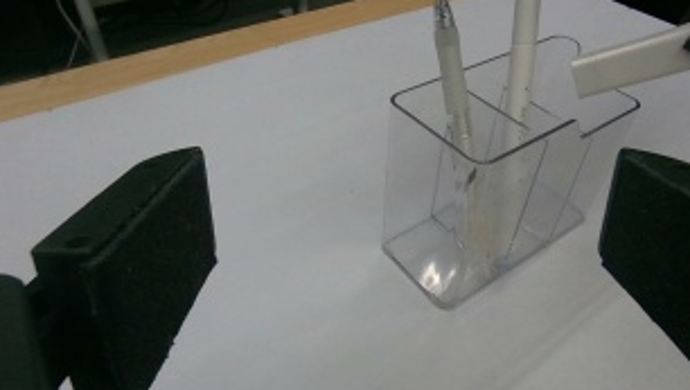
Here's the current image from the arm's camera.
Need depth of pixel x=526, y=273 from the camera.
roughly 278mm
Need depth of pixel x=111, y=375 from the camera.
roughly 71mm
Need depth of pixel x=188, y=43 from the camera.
roughly 531mm
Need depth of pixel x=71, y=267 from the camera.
roughly 65mm
